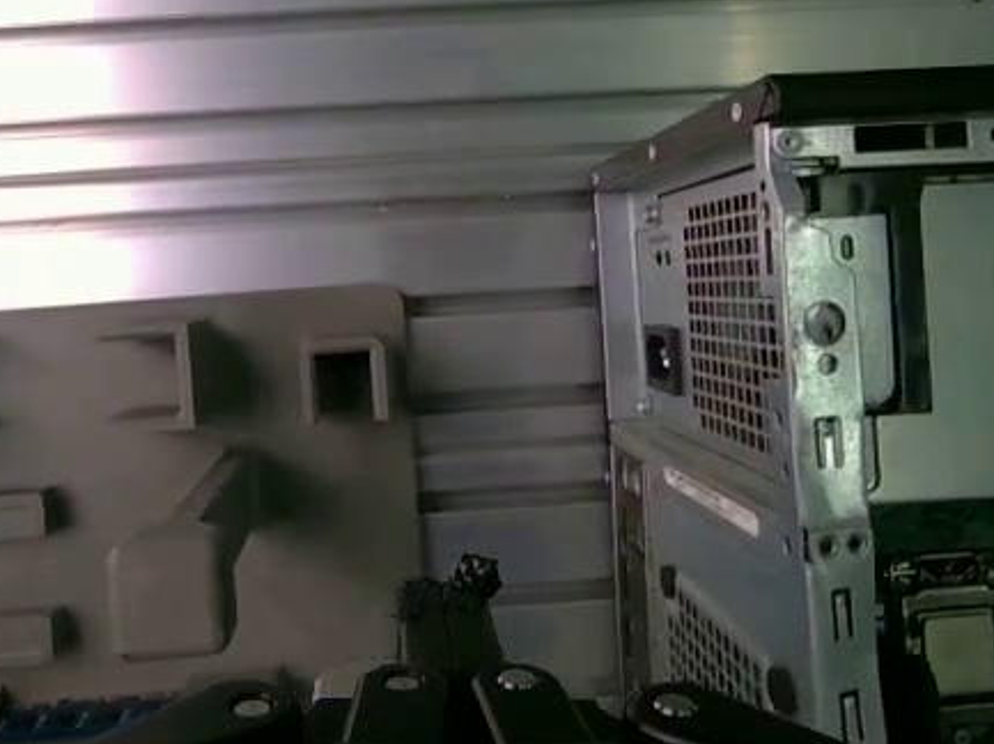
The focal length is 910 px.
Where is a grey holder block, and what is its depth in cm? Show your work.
Position in the image: (171, 577)
Endpoints: (109, 555), (237, 555)
Size in the image = 237 - 109 = 128 px
Physical size: about 3.2 cm
Depth = focal length * physical size / size in the image = 910 * 3.2 / 128 = 22.8 cm
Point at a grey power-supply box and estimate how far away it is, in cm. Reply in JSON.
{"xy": [859, 272], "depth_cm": 20.3}
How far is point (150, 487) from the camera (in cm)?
35.8
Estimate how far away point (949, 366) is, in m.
0.215
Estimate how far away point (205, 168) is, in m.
0.371
